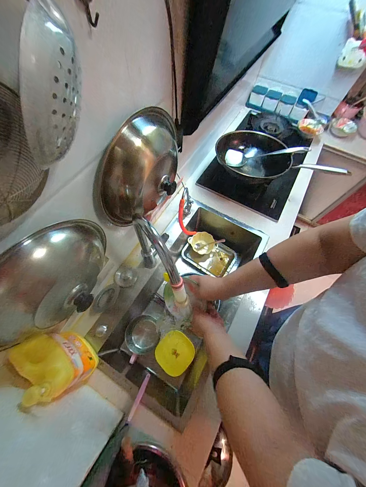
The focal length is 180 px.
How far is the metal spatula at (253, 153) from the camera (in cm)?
82.9
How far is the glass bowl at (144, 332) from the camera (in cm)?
74.9
